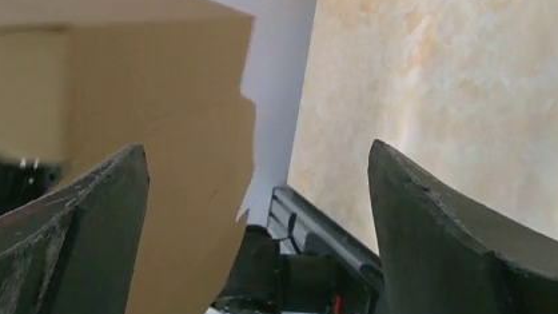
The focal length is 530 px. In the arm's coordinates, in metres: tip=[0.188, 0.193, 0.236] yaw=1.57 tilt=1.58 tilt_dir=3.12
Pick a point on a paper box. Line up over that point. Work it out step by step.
Paper box: at (83, 63)
Going straight down, the gripper lands: right of the image
Offset right in the image ~ -0.026 m
Offset up in the image ~ 0.041 m
Image right, in the arm's axes = (cos(yaw), sin(yaw)) = (cos(1.57), sin(1.57)) = (0.001, 1.000)
Image up, in the arm's axes = (-sin(yaw), cos(yaw)) = (-1.000, 0.001)
Move = offset right * image right + offset up * image up = -0.026 * (0.001, 1.000) + 0.041 * (-1.000, 0.001) = (-0.041, -0.026) m
Target = tip + move = (0.188, 0.193) + (-0.041, -0.026) = (0.147, 0.167) m
Length of the move = sqrt((-0.041)**2 + (-0.026)**2) = 0.049 m
Lined up before the move (within 0.02 m)? 0.049 >= 0.02, so no
